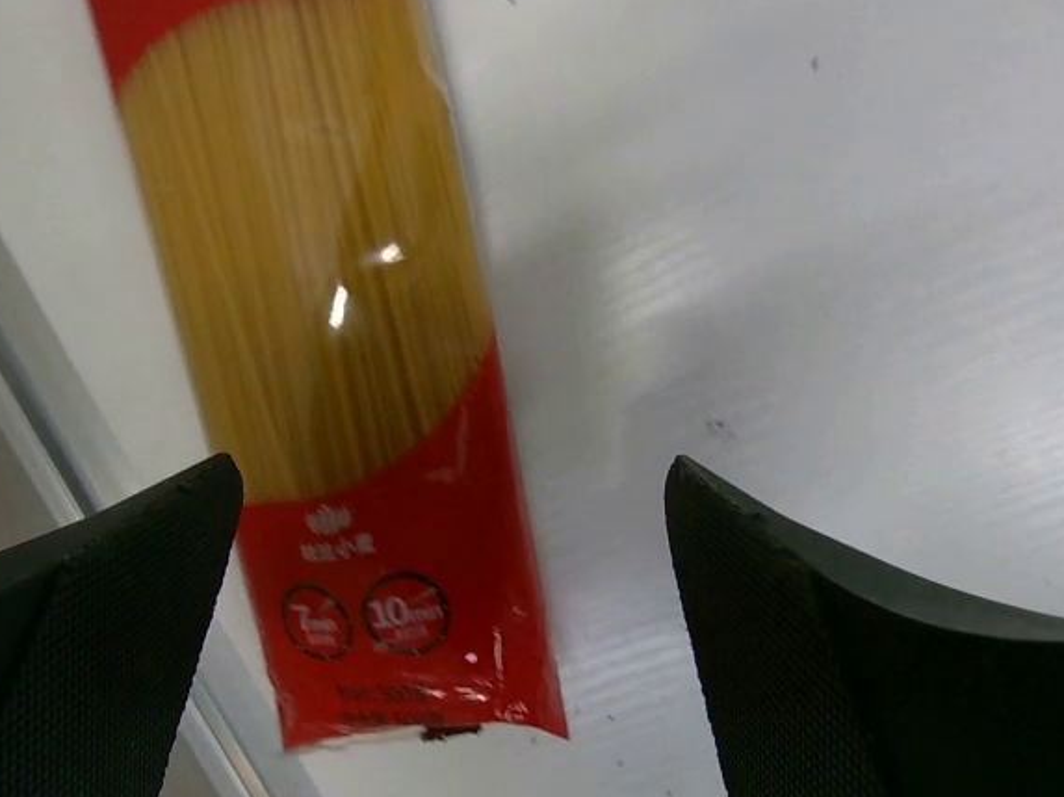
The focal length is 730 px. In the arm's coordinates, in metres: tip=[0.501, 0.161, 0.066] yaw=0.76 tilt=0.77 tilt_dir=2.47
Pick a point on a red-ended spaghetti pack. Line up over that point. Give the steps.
Red-ended spaghetti pack: at (396, 595)
Going straight down, the gripper lands at: (463, 449)
Gap right in the image: about -0.015 m
Gap up in the image: about -0.035 m
Image right, in the arm's axes = (cos(yaw), sin(yaw)) = (cos(0.76), sin(0.76)) = (0.725, 0.689)
Image up, in the arm's axes = (-sin(yaw), cos(yaw)) = (-0.689, 0.725)
Move = gap right * image right + gap up * image up = -0.015 * (0.725, 0.689) + (-0.035) * (-0.689, 0.725) = (0.013, -0.036) m
New position = tip + move = (0.501, 0.161) + (0.013, -0.036) = (0.514, 0.125) m
Length of the move = sqrt(0.013^2 + (-0.036)^2) = 0.038 m
Already lined up (within 0.02 m)? 0.038 >= 0.02, so no
